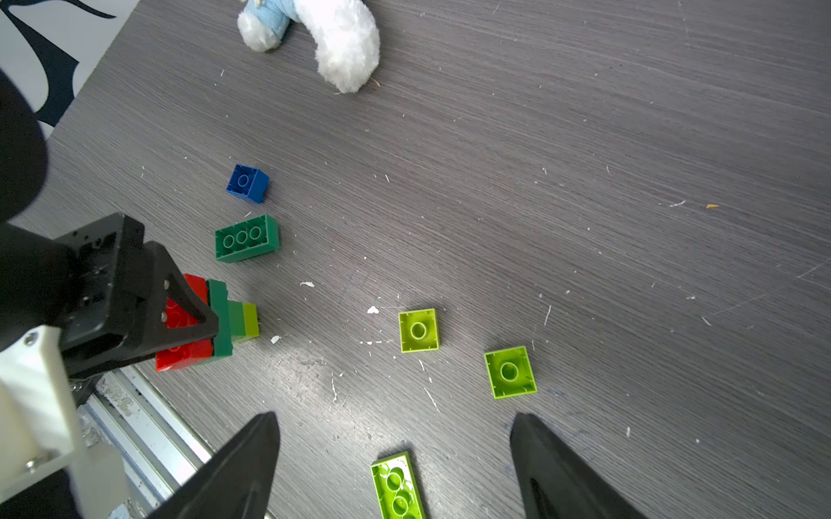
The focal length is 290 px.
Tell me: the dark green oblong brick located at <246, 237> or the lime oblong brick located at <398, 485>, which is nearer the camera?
The lime oblong brick
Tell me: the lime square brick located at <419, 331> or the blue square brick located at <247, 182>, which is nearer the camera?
The lime square brick
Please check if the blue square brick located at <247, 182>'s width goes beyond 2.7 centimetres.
Yep
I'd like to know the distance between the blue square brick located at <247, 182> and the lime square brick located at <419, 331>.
24 centimetres
